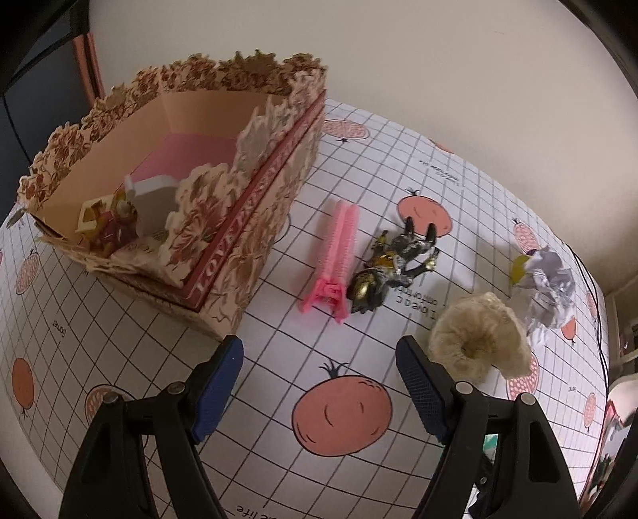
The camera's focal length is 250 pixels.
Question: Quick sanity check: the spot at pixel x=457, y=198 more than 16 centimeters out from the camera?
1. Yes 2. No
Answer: 1. Yes

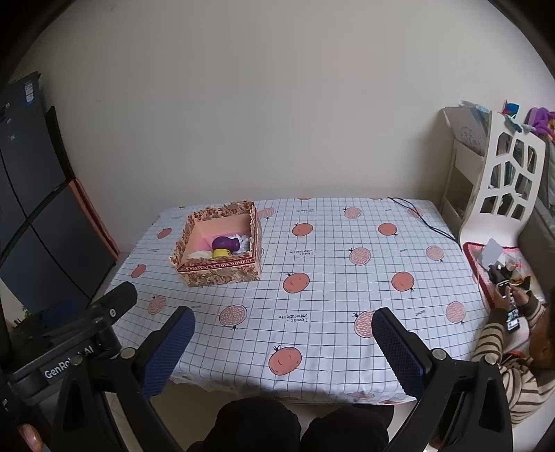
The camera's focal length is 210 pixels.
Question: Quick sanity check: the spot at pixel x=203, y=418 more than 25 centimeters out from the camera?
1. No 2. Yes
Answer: 2. Yes

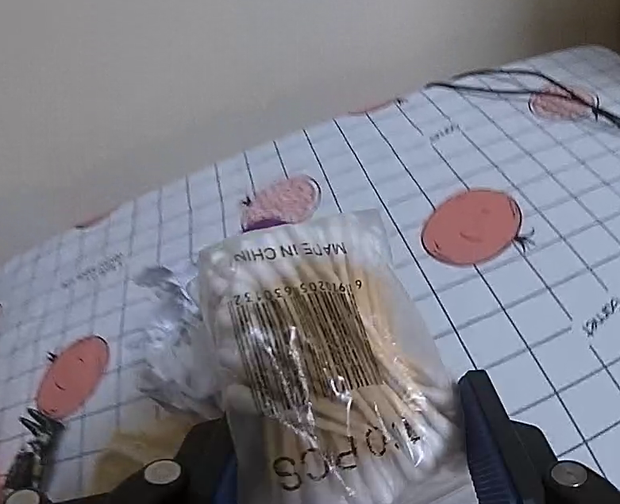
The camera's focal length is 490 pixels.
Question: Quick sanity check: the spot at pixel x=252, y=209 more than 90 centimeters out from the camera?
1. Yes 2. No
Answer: 2. No

